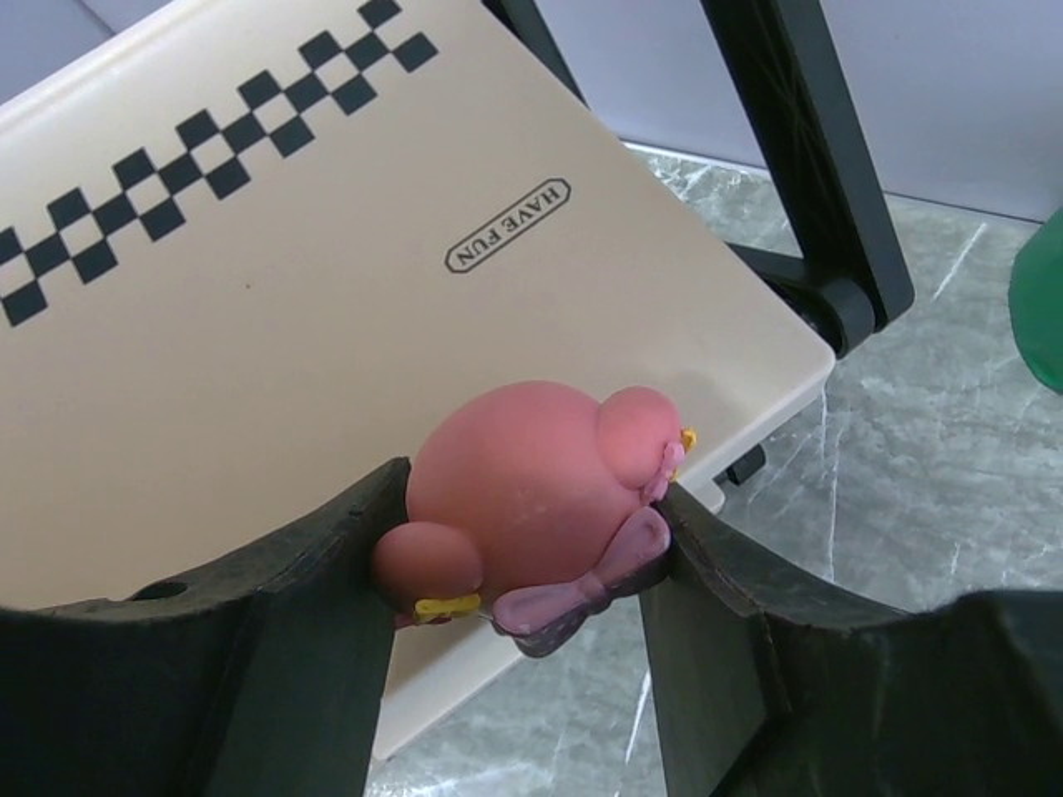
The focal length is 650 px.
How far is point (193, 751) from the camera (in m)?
0.062
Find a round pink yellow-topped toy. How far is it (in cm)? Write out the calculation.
Location: (533, 530)
Edge pixels: (408, 481), (669, 540)
Apparent span = sqrt((669 - 408)^2 + (540 - 481)^2) = 268 px
Actual span ≈ 4.8 cm
Distance from the camera = focal length * actual span / apparent span = 650 * 4.8 / 268 = 11.6 cm
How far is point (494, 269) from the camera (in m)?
0.180
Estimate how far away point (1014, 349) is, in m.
0.385
